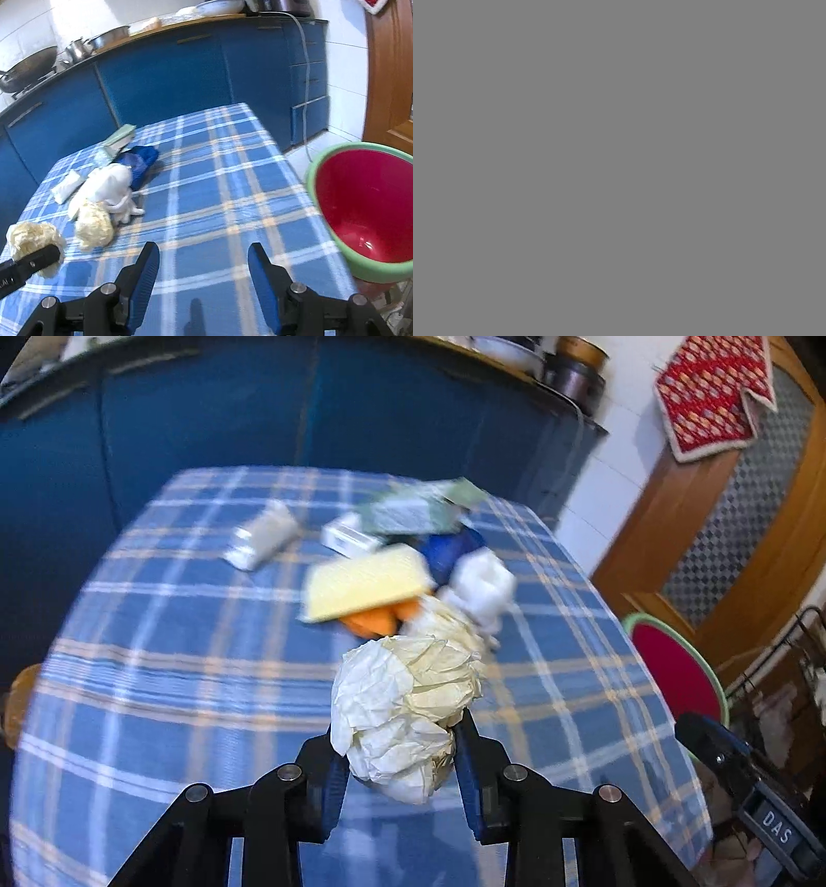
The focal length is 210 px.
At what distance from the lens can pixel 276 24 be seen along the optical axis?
814mm

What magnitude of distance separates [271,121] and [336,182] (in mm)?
769

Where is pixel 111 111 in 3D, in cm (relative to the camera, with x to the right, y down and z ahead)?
(-32.3, -20.1, 66.7)

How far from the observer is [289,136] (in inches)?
46.41

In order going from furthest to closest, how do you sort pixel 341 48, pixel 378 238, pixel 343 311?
pixel 341 48 > pixel 378 238 > pixel 343 311

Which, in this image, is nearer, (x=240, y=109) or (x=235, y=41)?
(x=240, y=109)

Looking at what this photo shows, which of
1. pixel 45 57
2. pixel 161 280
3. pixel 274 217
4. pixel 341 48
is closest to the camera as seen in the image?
pixel 161 280

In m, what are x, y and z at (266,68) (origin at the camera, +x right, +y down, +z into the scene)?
(0.279, -0.474, 0.901)

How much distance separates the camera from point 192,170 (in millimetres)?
317

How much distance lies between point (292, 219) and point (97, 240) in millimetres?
216

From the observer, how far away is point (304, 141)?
4.065 feet

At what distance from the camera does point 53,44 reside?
0.775m

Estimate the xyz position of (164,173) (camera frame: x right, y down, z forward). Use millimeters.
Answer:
(-66, 8, 329)

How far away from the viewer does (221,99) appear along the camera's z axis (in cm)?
86.3

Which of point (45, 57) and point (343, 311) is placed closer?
point (343, 311)

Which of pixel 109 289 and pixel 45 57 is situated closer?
pixel 109 289

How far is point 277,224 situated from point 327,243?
0.056 meters

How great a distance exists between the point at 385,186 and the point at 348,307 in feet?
1.264

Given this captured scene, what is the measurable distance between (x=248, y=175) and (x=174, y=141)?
7.57 inches

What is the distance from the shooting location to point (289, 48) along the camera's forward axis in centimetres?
90.6

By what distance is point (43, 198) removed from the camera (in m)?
0.387

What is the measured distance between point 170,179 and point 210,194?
0.075 metres

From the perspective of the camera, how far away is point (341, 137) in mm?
1257
